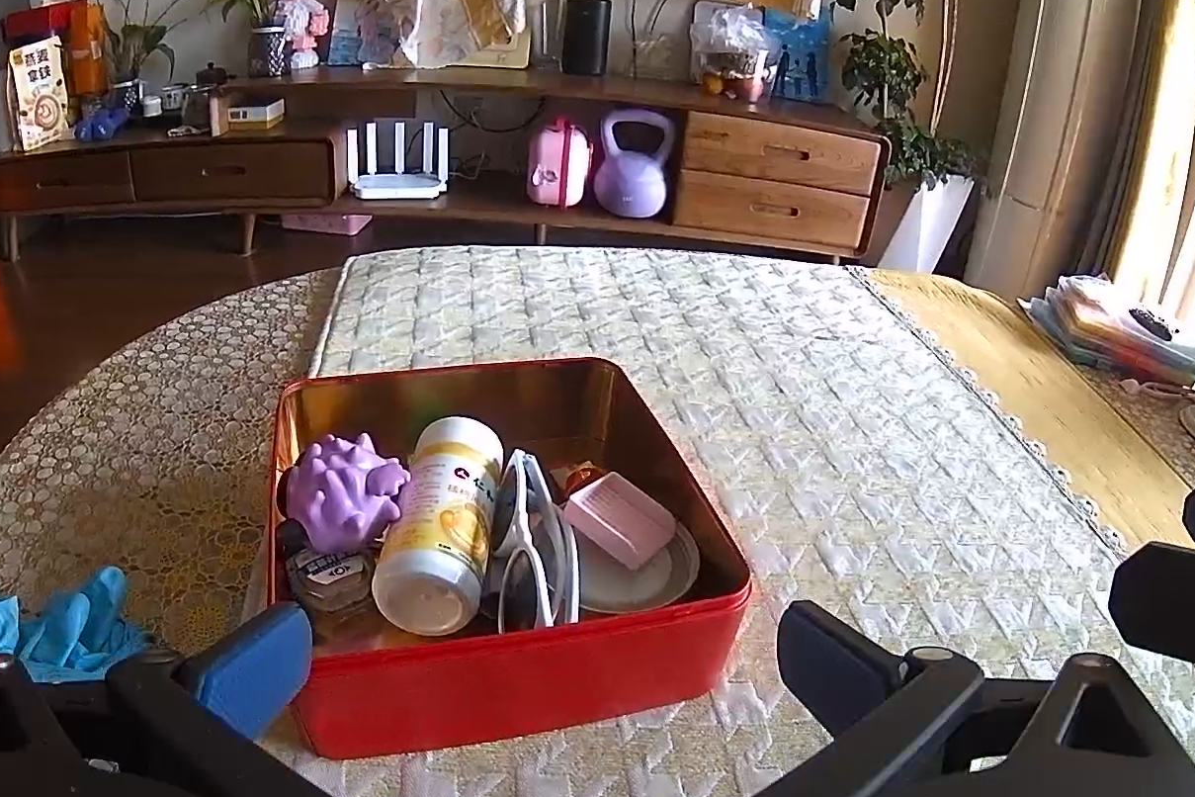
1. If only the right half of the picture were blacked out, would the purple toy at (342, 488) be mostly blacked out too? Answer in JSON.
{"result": "no"}
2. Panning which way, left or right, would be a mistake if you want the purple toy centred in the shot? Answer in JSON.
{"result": "right"}
